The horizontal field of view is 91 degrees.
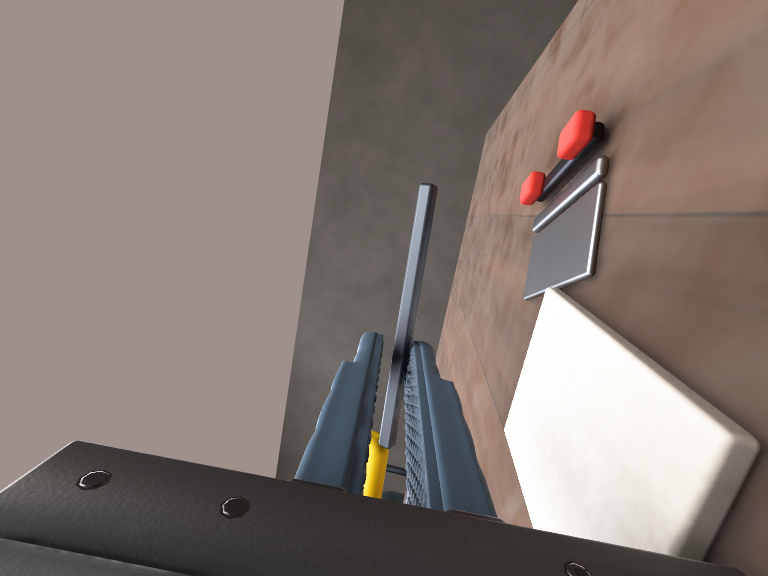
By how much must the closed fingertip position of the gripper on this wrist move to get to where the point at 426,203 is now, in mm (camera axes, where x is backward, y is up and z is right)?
(22, 78, 15)

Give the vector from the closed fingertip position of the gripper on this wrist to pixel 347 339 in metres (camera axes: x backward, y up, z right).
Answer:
(-2.353, -0.309, -0.251)

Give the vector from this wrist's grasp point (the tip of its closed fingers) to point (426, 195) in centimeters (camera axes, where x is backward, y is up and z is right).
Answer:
(2.2, 8.2, 1.5)

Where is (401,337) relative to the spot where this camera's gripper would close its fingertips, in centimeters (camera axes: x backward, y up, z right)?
(1.1, 1.2, 0.3)

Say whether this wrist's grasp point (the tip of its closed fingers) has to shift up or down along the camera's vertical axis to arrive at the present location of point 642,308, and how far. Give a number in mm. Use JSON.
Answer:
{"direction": "up", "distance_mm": 31}

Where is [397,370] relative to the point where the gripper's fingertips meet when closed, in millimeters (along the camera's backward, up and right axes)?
(9, -5, 1)

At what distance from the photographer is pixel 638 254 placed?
0.448 feet

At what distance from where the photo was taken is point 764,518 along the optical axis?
0.07m

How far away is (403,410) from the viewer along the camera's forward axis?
2.60 metres

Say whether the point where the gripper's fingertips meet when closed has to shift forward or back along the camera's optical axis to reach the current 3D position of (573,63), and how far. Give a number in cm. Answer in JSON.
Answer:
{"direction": "forward", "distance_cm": 5.7}

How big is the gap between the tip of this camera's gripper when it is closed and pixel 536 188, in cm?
14.0

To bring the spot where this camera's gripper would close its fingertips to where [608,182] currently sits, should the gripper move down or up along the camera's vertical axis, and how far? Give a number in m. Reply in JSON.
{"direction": "up", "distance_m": 0.085}

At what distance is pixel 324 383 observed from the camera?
2.64 meters

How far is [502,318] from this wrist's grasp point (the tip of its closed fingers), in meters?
0.14

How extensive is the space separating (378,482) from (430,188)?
0.519 feet

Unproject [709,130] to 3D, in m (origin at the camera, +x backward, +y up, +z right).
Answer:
(-0.113, 0.047, 0.097)

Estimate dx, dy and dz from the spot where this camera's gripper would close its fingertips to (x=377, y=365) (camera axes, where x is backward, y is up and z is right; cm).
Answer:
(4.5, 0.5, -0.8)

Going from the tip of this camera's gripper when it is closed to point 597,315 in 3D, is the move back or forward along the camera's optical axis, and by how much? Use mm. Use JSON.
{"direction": "back", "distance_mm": 48}
